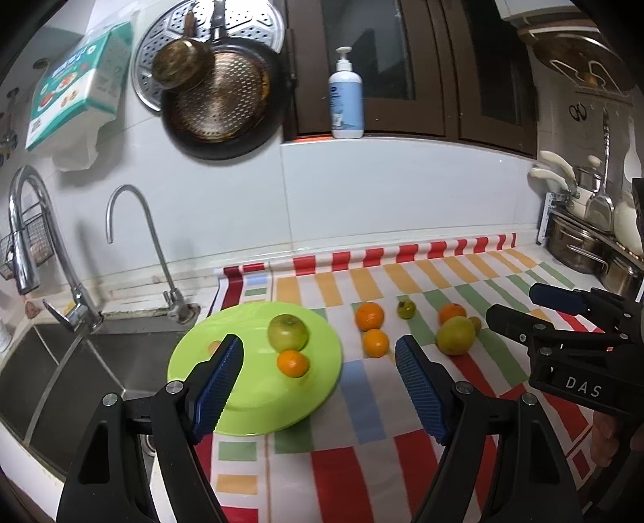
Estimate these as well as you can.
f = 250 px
(1) For this photo, is pixel x=140, y=301 or pixel x=432, y=381 closer to the camera?
Solution: pixel x=432, y=381
(2) what is distance of pixel x=172, y=147 to the camera
Solution: 0.345 m
(3) checking depth order, pixel x=368, y=428 or pixel x=256, y=359 nearer the camera?
Solution: pixel x=368, y=428
(4) Is it the case that pixel x=420, y=384 lies farther from the camera than pixel x=436, y=342? Reply YES or NO.
Solution: NO
(5) distance pixel x=172, y=147 and pixel x=420, y=384
Solution: 0.481 m
(6) Between pixel x=140, y=301 and pixel x=256, y=359, what's the distance?
Solution: 0.350 m
